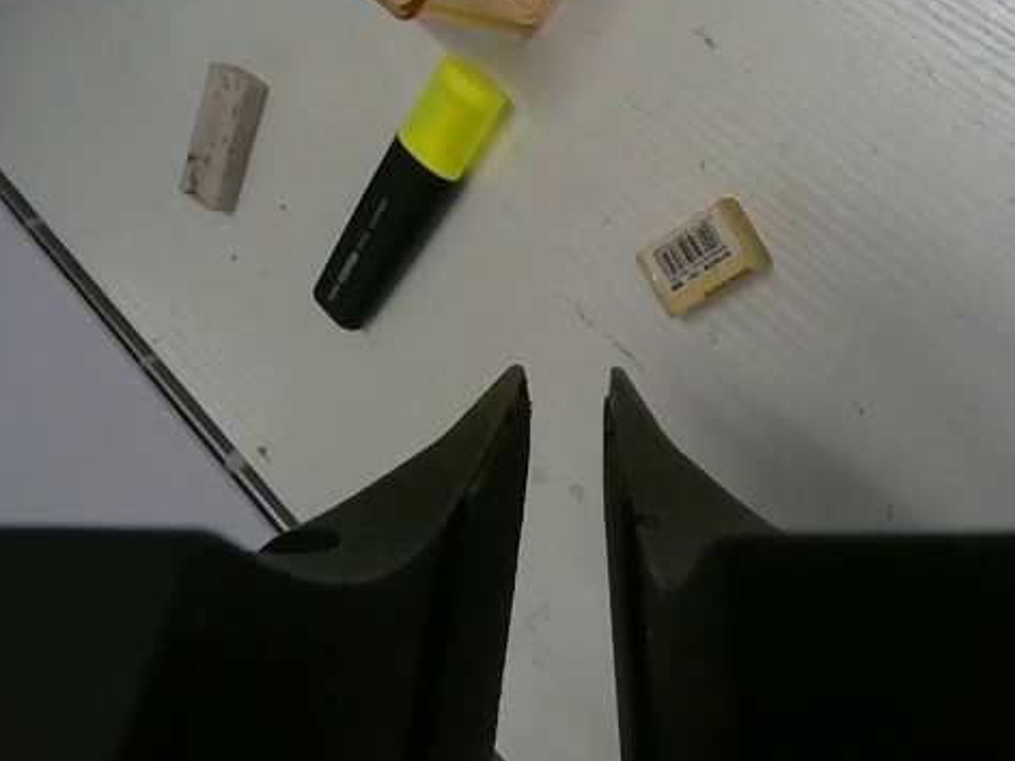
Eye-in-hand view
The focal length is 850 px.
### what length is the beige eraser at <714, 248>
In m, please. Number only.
0.034

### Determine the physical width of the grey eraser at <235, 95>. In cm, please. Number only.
2.3

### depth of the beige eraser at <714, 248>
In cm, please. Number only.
23.9

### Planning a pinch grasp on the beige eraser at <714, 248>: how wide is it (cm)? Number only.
2.1

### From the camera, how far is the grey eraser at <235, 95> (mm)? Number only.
315

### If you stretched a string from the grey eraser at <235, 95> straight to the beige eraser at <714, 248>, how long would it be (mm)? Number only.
195

